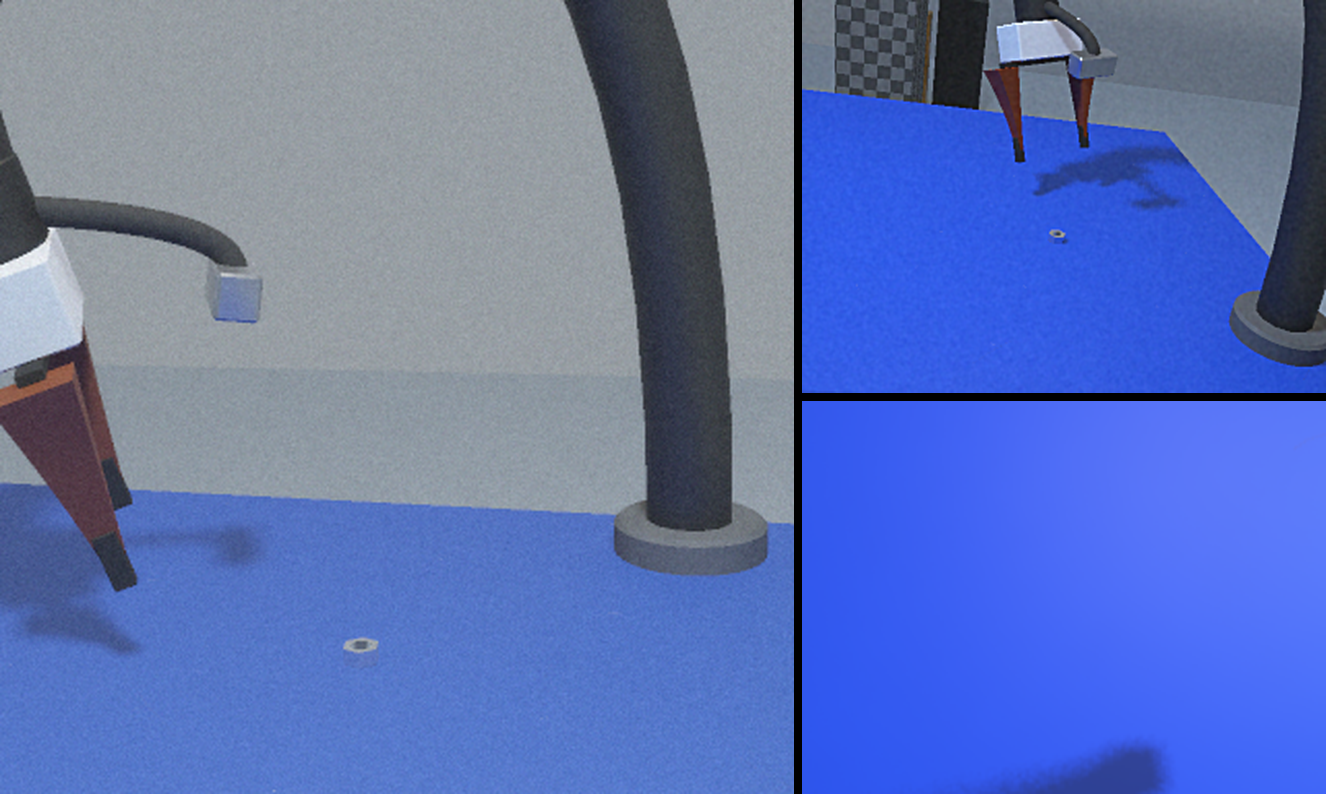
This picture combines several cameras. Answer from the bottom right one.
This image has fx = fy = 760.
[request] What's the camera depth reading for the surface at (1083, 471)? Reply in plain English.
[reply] The range from the camera to the surface at (1083, 471) is 165 millimetres.
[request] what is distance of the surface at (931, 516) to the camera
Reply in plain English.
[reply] Along the camera's viewing axis, the surface at (931, 516) is 170 millimetres out.
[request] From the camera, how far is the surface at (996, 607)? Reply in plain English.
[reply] Relative to the camera, the surface at (996, 607) sits at a depth of 171 millimetres.
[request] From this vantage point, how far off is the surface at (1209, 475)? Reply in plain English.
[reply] As far as I can tell, the surface at (1209, 475) is 163 millimetres from the camera.
